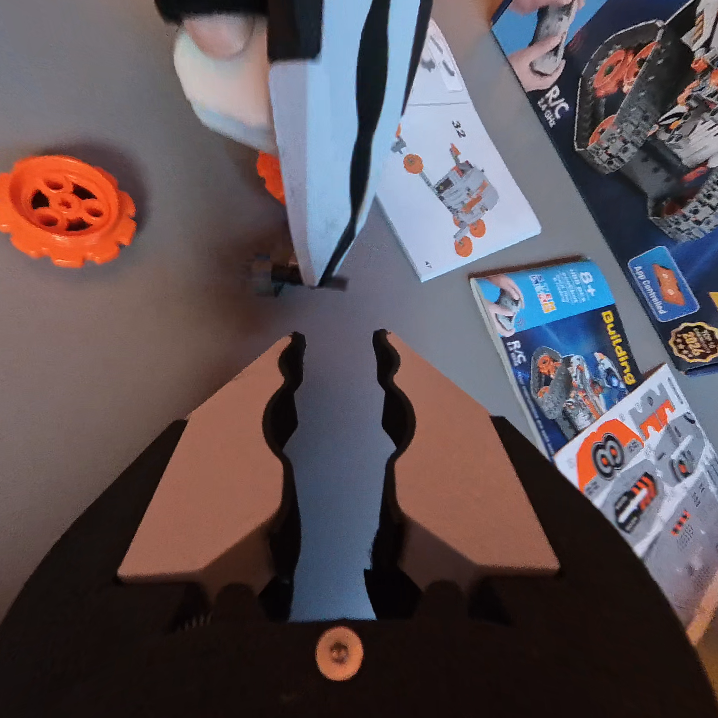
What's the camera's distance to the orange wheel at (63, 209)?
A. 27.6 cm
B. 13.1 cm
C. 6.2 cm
B
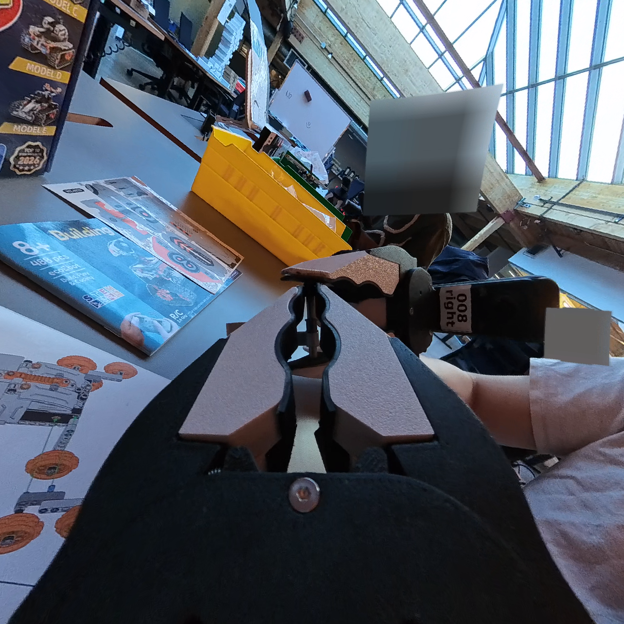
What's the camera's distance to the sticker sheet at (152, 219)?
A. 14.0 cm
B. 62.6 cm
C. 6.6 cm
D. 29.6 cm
D
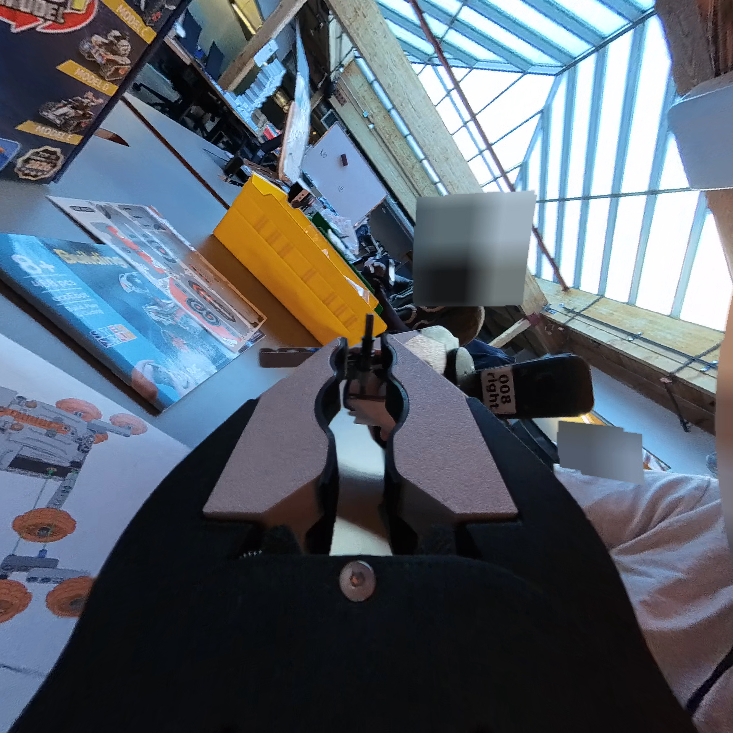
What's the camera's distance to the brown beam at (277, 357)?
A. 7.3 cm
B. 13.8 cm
B
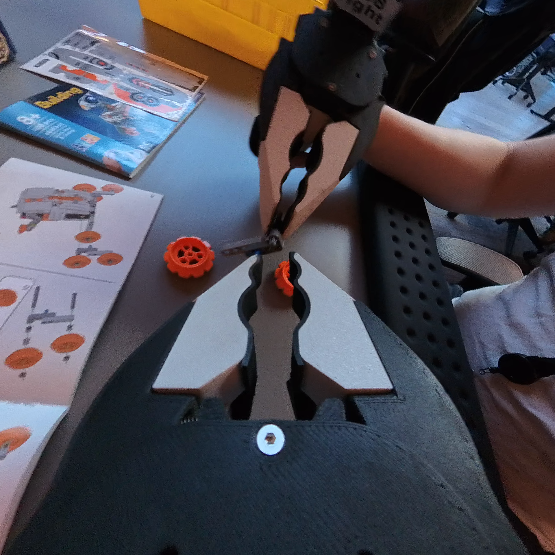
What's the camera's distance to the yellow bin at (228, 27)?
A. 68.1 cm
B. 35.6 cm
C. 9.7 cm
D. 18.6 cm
B
